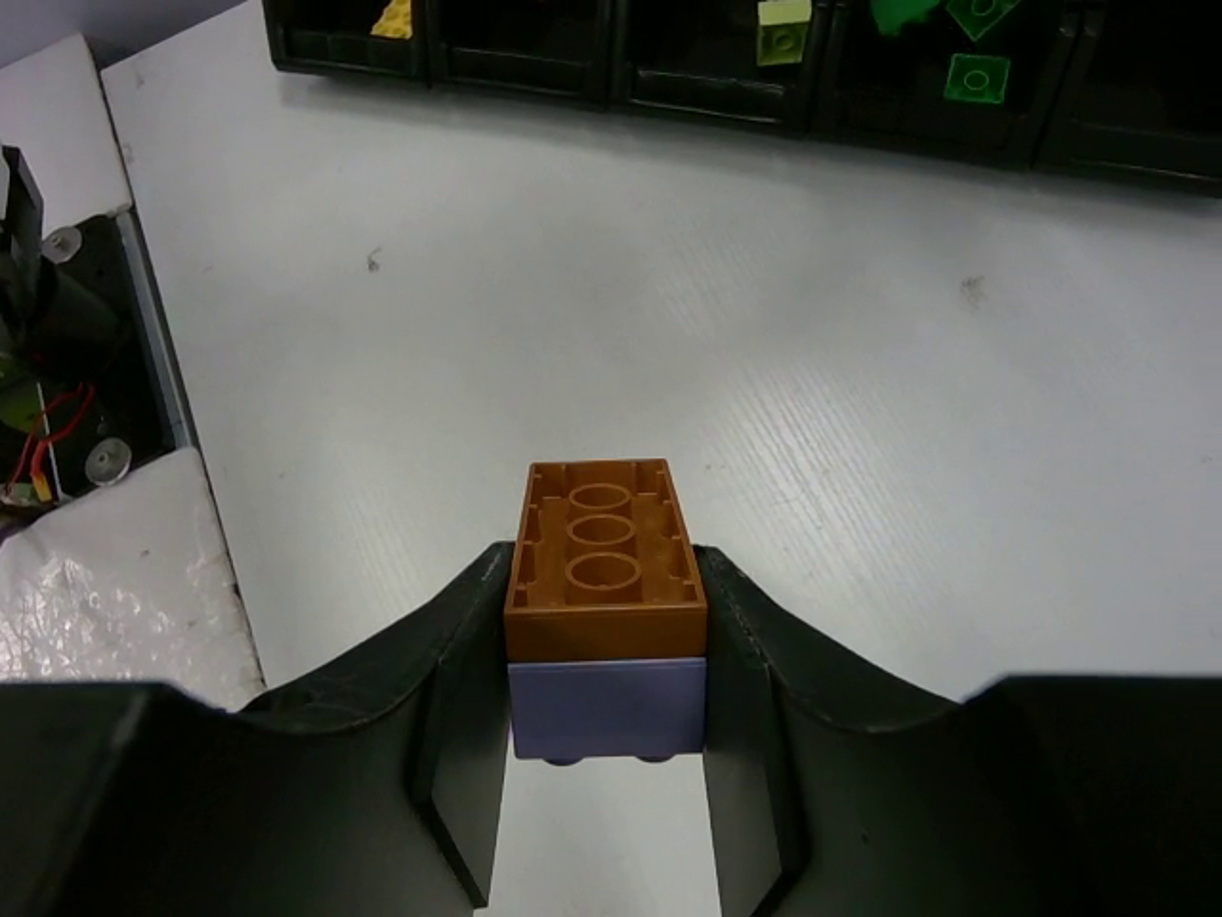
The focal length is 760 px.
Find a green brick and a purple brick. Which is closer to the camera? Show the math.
Green brick: at (978, 77), depth ~ 42.7 cm
Purple brick: at (638, 707), depth ~ 12.0 cm
Depths: 12.0 < 42.7
Closer to the camera: purple brick
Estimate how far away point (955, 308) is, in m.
0.410
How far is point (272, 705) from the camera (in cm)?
7.3
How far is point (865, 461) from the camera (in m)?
0.389
